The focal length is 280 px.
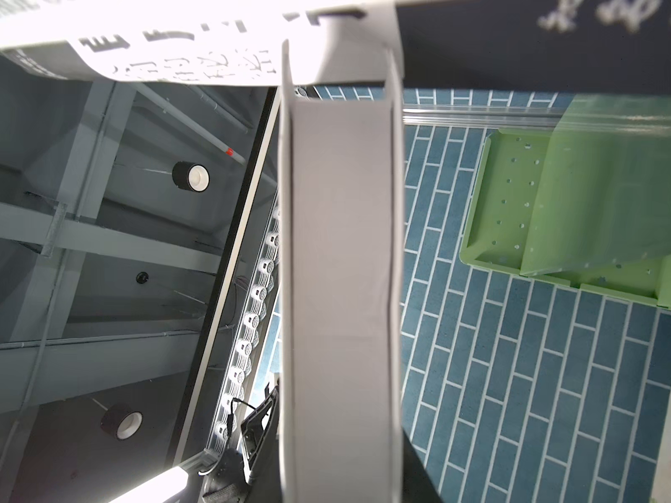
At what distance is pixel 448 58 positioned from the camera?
73 mm

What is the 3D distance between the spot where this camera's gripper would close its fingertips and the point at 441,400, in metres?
0.638

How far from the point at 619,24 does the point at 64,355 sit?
2.410 meters

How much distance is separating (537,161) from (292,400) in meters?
0.498

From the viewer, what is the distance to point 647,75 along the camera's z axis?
62 mm

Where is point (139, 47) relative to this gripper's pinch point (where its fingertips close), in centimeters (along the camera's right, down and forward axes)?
(-7.3, -12.5, 1.8)

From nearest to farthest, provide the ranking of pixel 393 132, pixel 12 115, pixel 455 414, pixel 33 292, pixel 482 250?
pixel 393 132
pixel 482 250
pixel 455 414
pixel 33 292
pixel 12 115

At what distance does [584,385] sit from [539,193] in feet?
1.313

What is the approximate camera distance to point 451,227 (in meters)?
0.684

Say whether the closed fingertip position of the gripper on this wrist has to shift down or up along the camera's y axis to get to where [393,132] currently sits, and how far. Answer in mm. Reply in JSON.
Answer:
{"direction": "up", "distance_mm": 80}

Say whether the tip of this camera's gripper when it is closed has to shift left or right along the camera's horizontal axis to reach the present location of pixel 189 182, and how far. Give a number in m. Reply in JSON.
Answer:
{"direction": "left", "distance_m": 0.903}

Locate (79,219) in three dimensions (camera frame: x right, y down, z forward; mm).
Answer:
(-1490, -172, 1683)

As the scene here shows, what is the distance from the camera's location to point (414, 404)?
2.105 feet

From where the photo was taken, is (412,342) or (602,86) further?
(412,342)

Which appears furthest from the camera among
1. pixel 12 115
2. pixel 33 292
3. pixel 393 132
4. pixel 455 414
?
pixel 12 115

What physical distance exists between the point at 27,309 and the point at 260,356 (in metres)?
1.628

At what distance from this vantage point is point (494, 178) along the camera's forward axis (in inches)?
17.41

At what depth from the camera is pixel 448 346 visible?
63.8 cm

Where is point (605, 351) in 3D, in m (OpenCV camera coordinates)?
(0.524, 0.182, 0.537)

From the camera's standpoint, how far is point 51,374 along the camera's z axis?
5.377ft

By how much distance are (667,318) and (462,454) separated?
1.496 feet

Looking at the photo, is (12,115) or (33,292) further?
(12,115)

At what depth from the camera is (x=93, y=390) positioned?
1.854 metres

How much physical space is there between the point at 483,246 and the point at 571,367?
0.350m

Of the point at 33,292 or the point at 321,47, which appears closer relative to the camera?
the point at 321,47

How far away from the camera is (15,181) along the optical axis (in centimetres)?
174.9

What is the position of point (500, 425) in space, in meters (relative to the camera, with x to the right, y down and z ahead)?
(0.345, 0.341, 0.576)
